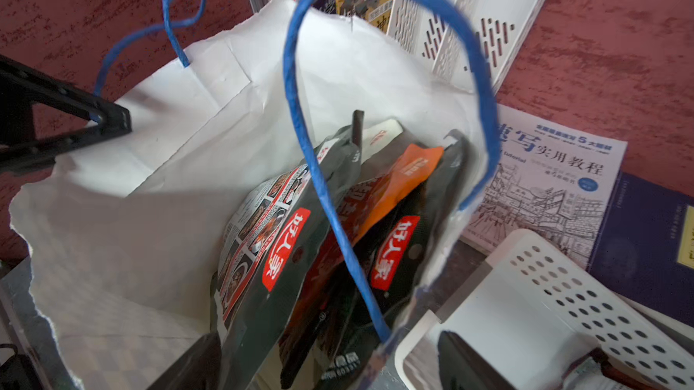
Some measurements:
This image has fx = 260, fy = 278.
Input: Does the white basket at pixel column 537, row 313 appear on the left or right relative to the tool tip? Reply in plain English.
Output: Horizontally, the white basket at pixel column 537, row 313 is offset from the gripper to the right.
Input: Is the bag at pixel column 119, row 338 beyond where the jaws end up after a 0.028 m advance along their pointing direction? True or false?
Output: True
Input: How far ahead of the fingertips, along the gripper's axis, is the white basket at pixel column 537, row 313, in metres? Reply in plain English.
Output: Ignoring sideways offset, the white basket at pixel column 537, row 313 is ahead of the fingertips along the gripper's axis by 0.173 m.
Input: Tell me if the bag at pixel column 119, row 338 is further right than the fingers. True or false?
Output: False
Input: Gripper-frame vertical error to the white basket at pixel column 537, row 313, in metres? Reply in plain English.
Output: The TCP, moving up or down in the tool frame to center on the white basket at pixel column 537, row 313, needs to go 0.175 m down.
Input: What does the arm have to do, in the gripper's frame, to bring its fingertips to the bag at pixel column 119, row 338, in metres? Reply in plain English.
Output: The TCP reaches the bag at pixel column 119, row 338 after a tool-frame translation of 0.120 m left, 0.046 m down and 0.038 m forward.
